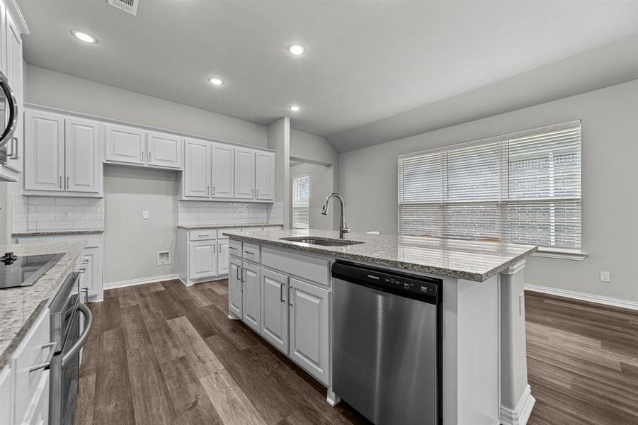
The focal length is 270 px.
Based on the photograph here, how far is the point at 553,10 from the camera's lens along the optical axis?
241cm

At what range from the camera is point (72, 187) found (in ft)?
11.2

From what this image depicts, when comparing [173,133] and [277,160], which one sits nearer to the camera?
[173,133]

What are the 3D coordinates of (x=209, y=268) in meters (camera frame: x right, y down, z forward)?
(-1.71, 0.87, 4.29)

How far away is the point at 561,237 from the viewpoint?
3693 millimetres

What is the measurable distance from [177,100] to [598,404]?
18.7ft

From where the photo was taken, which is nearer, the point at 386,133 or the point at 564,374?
the point at 564,374

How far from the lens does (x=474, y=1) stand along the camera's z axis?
233cm

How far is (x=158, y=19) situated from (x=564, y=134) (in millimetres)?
4953

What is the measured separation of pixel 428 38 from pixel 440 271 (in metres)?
2.73

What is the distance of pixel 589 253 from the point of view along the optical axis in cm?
349

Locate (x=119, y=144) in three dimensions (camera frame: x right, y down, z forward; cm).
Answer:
(-272, -93, 374)

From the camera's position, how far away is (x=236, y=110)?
4.81m

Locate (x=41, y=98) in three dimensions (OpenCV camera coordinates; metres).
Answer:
(-3.48, -1.43, 3.45)

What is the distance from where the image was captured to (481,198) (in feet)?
14.6

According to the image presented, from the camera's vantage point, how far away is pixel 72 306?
49.6 inches

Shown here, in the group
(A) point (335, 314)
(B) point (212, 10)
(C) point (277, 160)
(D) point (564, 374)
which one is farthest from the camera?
(C) point (277, 160)

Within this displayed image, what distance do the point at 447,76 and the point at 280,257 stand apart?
3272 mm

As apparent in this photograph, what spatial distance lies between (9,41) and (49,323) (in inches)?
74.1

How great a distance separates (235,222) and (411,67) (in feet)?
12.4

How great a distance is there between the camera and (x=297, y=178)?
8398 millimetres

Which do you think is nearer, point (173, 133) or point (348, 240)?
point (348, 240)

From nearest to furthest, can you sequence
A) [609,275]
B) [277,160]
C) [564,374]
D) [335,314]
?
[335,314] < [564,374] < [609,275] < [277,160]
